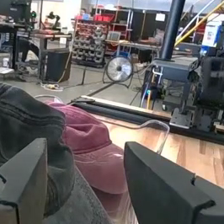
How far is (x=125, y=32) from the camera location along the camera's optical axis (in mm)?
4418

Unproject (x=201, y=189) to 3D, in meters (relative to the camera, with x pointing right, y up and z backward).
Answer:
(0.022, -0.019, -0.073)

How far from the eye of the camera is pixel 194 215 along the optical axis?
0.067 m

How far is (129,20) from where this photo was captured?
4341 mm

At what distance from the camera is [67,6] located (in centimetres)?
451.1

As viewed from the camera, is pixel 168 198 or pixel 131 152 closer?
pixel 168 198

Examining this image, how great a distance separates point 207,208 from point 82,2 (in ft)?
16.017

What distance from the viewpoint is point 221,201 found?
0.068 metres

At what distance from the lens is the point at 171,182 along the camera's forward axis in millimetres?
77

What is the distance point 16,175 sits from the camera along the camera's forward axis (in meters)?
0.070

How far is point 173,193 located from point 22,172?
0.040 meters

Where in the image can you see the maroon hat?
[88, 140]

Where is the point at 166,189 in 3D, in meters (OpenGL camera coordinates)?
(0.014, -0.021, -0.078)

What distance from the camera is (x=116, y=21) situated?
4.432m

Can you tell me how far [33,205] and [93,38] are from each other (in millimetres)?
4357

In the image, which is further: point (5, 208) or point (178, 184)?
point (178, 184)

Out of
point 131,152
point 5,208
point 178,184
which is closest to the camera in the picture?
point 5,208
